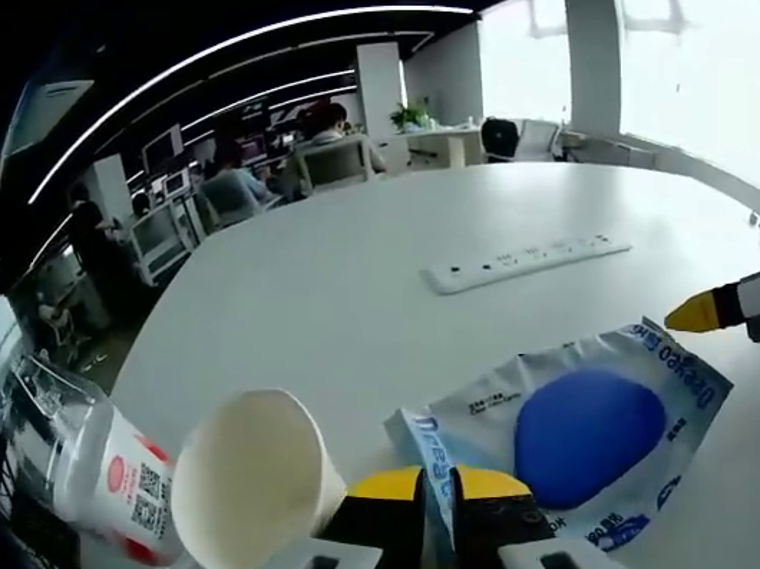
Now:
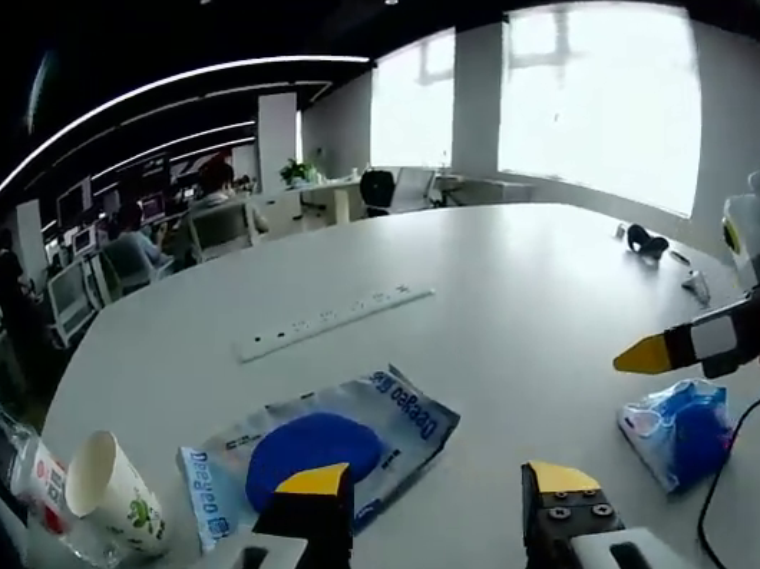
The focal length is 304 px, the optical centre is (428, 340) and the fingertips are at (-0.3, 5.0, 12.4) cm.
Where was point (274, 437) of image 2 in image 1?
[543, 397]
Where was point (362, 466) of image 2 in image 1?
[651, 436]
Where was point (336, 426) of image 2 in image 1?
[614, 386]
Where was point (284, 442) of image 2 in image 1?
[558, 403]
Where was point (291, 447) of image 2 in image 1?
[569, 411]
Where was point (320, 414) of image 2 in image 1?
[592, 371]
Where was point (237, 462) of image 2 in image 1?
[489, 431]
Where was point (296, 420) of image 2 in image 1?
[565, 376]
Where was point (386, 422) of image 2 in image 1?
[662, 386]
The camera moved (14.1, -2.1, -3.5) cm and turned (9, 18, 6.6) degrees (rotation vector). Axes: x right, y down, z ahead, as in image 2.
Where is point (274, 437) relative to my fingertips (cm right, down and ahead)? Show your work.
In image 1: (543, 397)
Lens distortion: too large to triangulate
Depth ≈ 21.0 cm
Right of the camera ≈ -12.2 cm
Down from the camera ≈ 7.8 cm
From the fingertips = (right, down, depth) − fingertips = (-12.2, 7.8, 21.0) − (-0.3, 5.0, 12.4) = (-11.9, 2.8, 8.6) cm
Would closing now pinch that exact spot? no
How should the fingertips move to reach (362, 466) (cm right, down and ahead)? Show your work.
In image 1: (651, 436)
Lens distortion: too large to triangulate
Depth ≈ 20.0 cm
Right of the camera ≈ -4.7 cm
Down from the camera ≈ 9.0 cm
From the fingertips = (right, down, depth) − fingertips = (-4.7, 9.0, 20.0) − (-0.3, 5.0, 12.4) = (-4.4, 4.0, 7.6) cm
Would closing now pinch that exact spot? no
